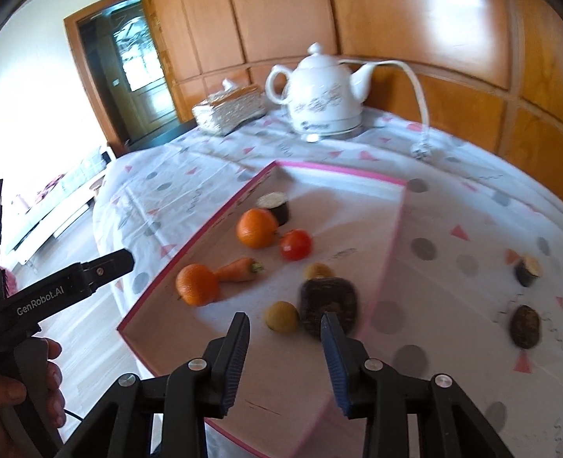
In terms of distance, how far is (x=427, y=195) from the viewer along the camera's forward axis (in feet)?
0.91

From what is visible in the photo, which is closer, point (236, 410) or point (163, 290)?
point (236, 410)

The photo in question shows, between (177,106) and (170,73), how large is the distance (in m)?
0.45

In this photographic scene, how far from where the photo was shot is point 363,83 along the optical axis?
375 mm

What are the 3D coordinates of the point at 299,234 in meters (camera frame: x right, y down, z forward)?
(0.017, 0.005, 0.224)

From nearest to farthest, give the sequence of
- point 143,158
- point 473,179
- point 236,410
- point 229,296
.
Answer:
1. point 236,410
2. point 229,296
3. point 473,179
4. point 143,158

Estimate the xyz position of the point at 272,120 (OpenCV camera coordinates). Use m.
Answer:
(-0.023, -0.281, 0.581)

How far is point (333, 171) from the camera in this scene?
306mm

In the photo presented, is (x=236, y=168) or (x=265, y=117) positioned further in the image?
(x=265, y=117)

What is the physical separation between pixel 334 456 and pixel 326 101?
1.576ft

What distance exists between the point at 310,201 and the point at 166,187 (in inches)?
11.72

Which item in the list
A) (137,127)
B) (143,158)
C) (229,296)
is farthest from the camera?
(137,127)

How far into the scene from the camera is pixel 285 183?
0.34m

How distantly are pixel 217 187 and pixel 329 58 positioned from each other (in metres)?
0.33

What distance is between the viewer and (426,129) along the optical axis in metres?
0.31

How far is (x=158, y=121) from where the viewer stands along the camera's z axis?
3.55 meters

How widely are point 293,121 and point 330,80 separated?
0.12m

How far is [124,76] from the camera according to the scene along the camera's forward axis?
8.952ft

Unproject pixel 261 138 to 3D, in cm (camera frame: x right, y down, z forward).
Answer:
(-4.5, -20.1, 50.3)

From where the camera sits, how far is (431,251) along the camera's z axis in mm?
216

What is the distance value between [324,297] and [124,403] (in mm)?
143

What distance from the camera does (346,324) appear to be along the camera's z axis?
15.8cm

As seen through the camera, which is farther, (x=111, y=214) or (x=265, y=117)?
(x=265, y=117)
